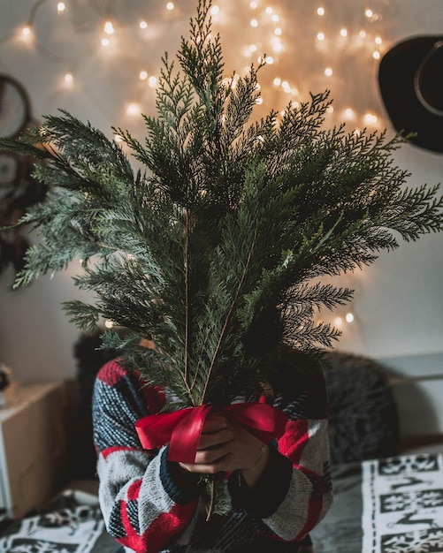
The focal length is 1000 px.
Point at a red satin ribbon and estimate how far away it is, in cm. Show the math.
Position in the image: (194, 424)
Endpoints: (139, 436), (286, 415)
Span in the image = sqrt((286 - 139)^2 + (436 - 415)^2) = 148 px
Physical span: about 22.6 cm
Depth = focal length * physical span / span in the image = 1000 * 22.6 / 148 = 152.7 cm
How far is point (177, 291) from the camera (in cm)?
143.4
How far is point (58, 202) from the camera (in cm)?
160.6
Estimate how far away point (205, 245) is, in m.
1.407
